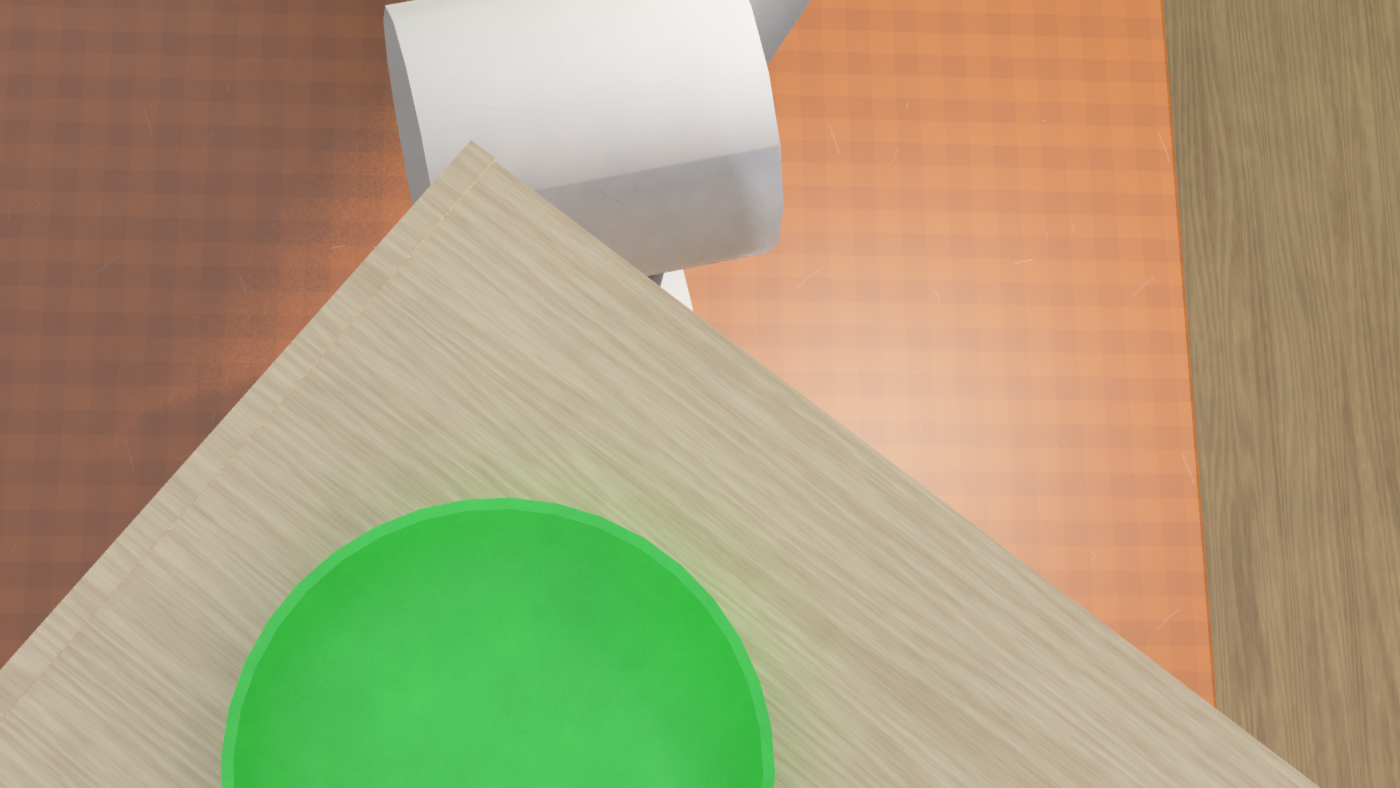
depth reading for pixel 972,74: 129 cm
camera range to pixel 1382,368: 221 cm
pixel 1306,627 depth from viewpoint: 213 cm
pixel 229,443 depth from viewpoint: 66 cm
